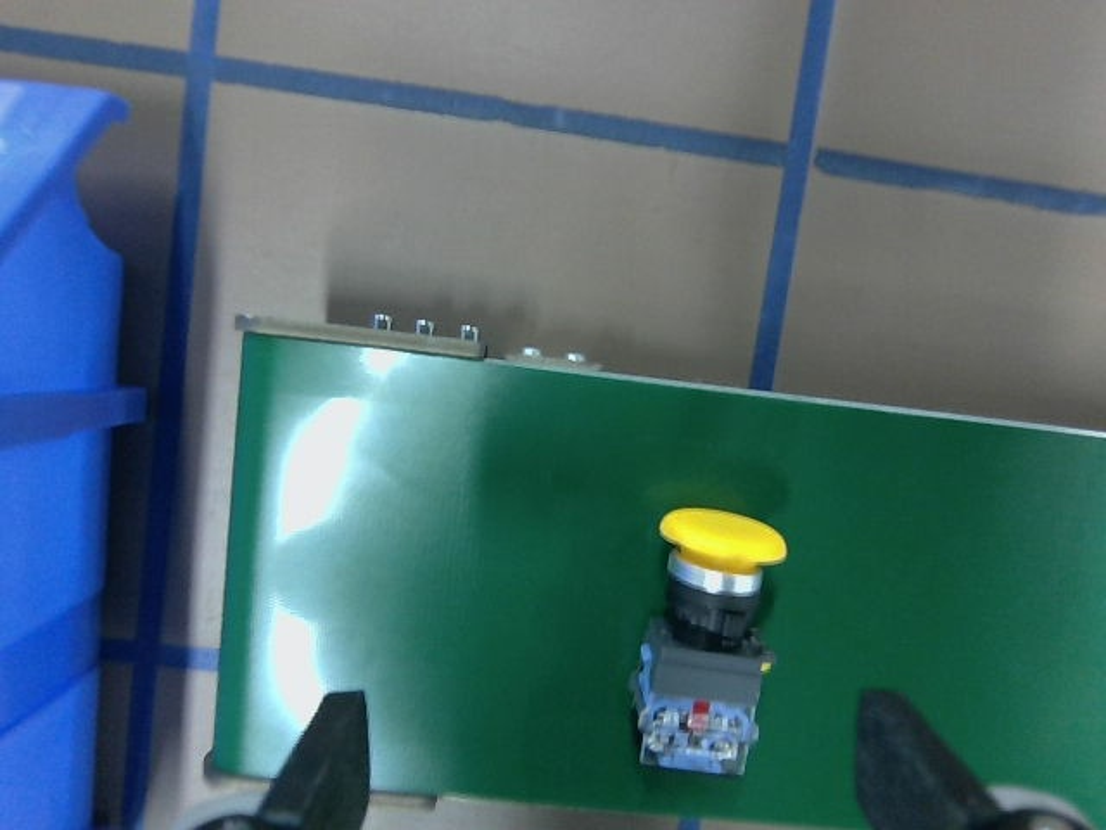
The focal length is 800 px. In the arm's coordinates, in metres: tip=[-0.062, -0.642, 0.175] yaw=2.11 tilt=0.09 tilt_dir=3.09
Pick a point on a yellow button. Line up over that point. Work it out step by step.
Yellow button: at (716, 540)
Going straight down, the gripper lands at: (581, 575)
Offset right in the image ≈ 0.043 m
Offset up in the image ≈ 0.013 m
Image right, in the arm's axes = (cos(yaw), sin(yaw)) = (cos(2.11), sin(2.11)) = (-0.513, 0.858)
Image up, in the arm's axes = (-sin(yaw), cos(yaw)) = (-0.858, -0.513)
Move = offset right · image right + offset up · image up = 0.043 · (-0.513, 0.858) + 0.013 · (-0.858, -0.513) = (-0.033, 0.030) m
Target = tip + move = (-0.062, -0.642) + (-0.033, 0.030) = (-0.095, -0.612) m
Distance to move = √((-0.033)² + 0.030²) = 0.045 m
Lined up to begin with (within 0.02 m)? 0.045 ≥ 0.02, so no
